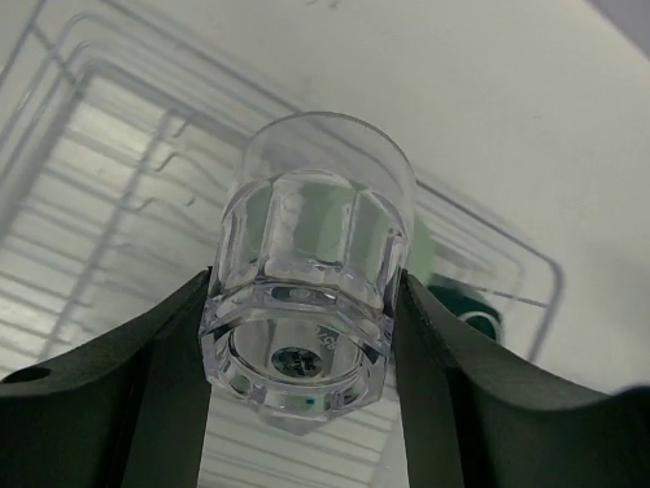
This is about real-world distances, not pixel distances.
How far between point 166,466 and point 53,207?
32.3 cm

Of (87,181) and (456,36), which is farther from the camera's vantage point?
(456,36)

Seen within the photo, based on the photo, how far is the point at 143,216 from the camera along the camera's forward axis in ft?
1.280

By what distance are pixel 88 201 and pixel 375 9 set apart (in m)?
0.293

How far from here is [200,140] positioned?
401 millimetres

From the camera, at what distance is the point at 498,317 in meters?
0.351

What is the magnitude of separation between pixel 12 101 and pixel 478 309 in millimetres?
354

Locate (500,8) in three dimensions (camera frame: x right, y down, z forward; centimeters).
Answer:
(17.5, -23.5, 49.4)

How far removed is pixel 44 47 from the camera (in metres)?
0.357

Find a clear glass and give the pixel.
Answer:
[306,283]

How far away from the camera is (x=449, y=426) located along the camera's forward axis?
8.2 centimetres

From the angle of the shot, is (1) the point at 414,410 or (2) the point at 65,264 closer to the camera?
(1) the point at 414,410

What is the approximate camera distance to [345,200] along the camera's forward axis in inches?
4.99

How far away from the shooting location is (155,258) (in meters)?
0.396

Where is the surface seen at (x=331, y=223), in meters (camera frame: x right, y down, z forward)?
(0.002, -0.005, 0.124)

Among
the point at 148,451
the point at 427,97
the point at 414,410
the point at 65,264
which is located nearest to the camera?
the point at 148,451

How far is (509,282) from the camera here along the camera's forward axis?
0.520m

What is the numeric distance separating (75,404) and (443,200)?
1.475 feet
